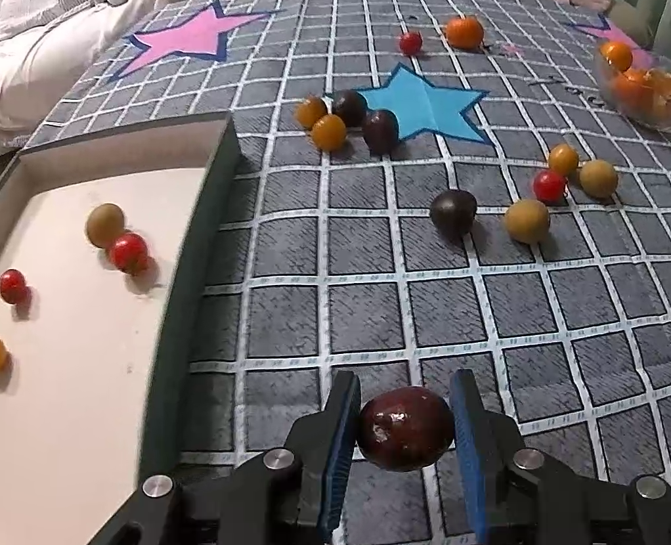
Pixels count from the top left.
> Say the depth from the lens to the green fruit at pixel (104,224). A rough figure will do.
The green fruit at pixel (104,224) sits about 21 centimetres away.
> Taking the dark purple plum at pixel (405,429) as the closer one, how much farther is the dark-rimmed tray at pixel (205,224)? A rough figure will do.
Depth difference is 11 centimetres.
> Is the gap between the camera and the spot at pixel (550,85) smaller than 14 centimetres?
no
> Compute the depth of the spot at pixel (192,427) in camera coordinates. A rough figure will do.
16 centimetres.
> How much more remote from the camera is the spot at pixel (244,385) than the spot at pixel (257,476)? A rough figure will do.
Looks like 10 centimetres.
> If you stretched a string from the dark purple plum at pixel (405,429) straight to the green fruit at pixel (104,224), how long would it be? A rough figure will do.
20 centimetres
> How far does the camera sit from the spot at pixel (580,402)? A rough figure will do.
I'd say 15 centimetres.
